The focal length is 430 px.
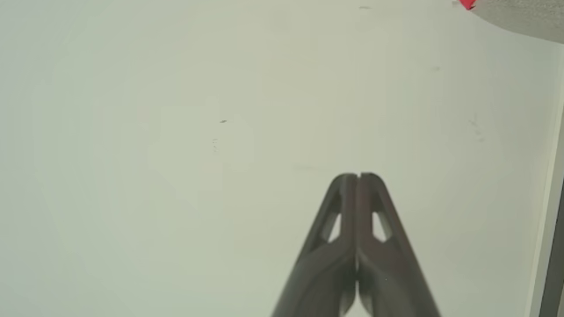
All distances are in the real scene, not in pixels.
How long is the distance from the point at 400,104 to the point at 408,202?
16.9 cm

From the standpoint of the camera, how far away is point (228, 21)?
1.980 feet

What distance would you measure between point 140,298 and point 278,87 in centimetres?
45.1

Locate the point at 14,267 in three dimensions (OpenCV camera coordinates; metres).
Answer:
(-0.427, 0.178, 0.775)

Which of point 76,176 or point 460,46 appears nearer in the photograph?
point 460,46

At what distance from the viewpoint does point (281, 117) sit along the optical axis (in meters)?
0.650

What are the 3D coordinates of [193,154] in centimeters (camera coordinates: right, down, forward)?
(-12.9, -0.5, 68.3)

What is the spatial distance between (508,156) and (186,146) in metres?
0.504

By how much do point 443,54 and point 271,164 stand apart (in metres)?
0.309

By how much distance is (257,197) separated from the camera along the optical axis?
70.6 centimetres

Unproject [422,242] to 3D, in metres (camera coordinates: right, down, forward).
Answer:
(0.243, 0.147, 0.714)

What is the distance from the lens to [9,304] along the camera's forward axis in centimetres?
80.5

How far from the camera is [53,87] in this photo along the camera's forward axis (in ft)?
2.145

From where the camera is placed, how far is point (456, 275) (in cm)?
73.9

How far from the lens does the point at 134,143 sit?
682 mm

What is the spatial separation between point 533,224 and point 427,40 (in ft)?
1.265

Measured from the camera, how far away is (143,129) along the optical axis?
672 millimetres

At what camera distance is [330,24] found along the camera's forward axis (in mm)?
591

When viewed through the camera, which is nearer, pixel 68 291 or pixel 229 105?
pixel 229 105

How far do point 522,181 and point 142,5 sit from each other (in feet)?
2.048
